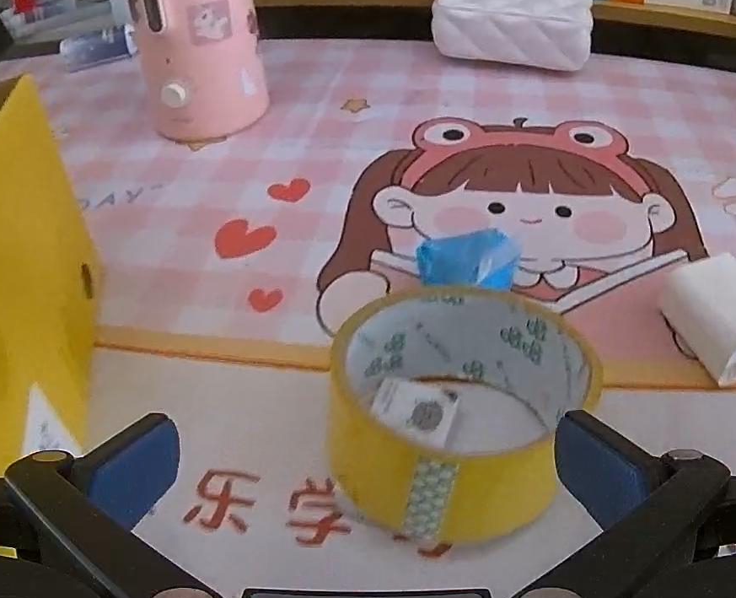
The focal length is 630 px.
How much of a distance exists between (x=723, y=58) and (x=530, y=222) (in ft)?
1.083

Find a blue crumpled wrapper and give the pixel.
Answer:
(464,260)

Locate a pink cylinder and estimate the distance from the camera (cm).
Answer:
(199, 15), 35.1 cm

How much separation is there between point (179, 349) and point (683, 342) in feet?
0.746

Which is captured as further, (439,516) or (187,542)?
(187,542)

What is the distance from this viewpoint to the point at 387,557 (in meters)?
0.201

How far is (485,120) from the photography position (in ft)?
1.337

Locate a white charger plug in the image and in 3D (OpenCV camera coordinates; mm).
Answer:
(730, 331), at (149, 15, 229)

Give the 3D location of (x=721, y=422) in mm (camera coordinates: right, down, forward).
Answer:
(144, 52, 225)

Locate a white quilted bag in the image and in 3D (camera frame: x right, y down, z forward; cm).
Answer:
[511, 19], at (10.7, -20.6, 42.6)

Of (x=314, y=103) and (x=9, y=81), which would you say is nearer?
(x=9, y=81)

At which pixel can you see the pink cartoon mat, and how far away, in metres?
[216, 158], 0.392 metres

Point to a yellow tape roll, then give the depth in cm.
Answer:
(502, 475), 17.3 cm

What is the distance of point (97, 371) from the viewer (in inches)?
10.55

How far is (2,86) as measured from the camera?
0.233 meters

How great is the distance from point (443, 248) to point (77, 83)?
426 mm

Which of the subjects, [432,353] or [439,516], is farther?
[432,353]

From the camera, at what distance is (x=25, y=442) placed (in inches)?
7.14

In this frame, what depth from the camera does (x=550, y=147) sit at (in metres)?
0.379

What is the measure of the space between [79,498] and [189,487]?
0.499ft

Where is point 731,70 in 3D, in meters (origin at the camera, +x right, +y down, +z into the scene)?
(0.331, -0.204, 0.476)

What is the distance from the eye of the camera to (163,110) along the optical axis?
40.0cm

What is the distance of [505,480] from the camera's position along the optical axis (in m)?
0.174
